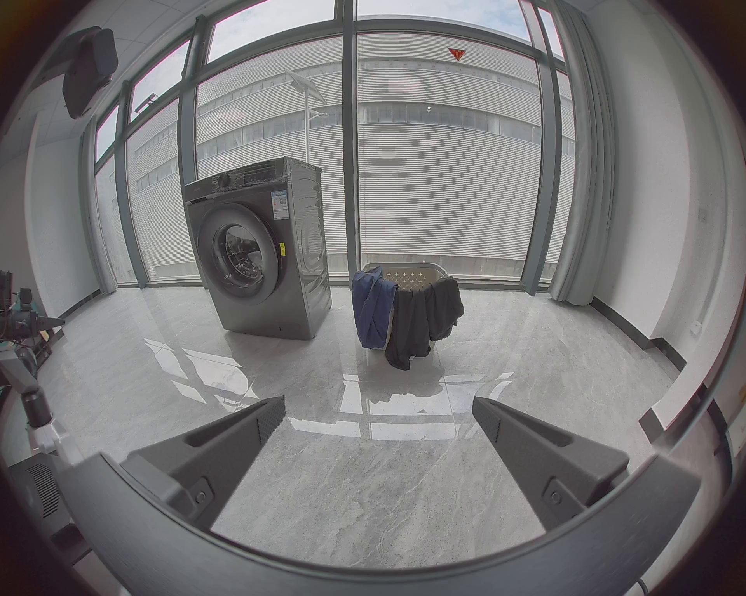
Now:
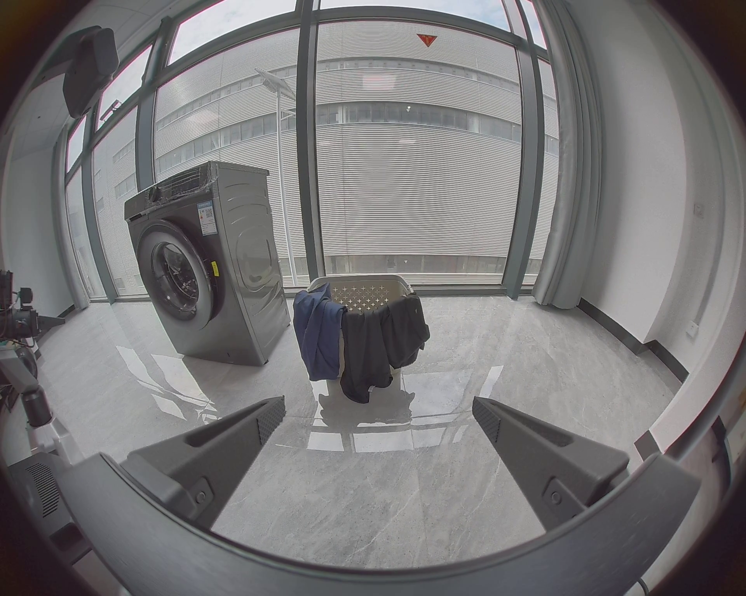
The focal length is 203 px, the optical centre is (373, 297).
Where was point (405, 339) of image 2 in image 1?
[444, 314]
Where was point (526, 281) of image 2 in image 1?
[543, 279]
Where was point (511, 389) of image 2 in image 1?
[529, 366]
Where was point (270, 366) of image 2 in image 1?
[317, 340]
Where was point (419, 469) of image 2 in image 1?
[455, 422]
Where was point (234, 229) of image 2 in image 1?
[300, 216]
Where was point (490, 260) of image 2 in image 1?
[508, 263]
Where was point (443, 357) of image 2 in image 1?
[470, 338]
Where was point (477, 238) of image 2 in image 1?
[499, 237]
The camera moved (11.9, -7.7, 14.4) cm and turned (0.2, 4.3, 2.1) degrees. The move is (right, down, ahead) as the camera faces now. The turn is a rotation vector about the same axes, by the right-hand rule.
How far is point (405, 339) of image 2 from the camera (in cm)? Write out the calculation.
Same point in image 1: (444, 314)
Lens distortion: small
With the camera's turn undone = (444, 314) rotated by (-0.2, -4.3, -2.1) degrees = (428, 312)
Shift in y = 312 - 339 = -27 px
Pixels from centre = 312 - 297 = 15 px
Depth = (focal length * move down - pixels from centre * move ahead) / shift = (203 * (-7.7) - 15 * 14.4) / (-27) = (-1563.1 - 216) / (-27) = -1779.1 / (-27) = 65.9 cm
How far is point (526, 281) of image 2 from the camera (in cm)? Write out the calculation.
Same point in image 1: (543, 279)
Lens distortion: too large to triangulate
Estimated depth ≈ 144.8 cm
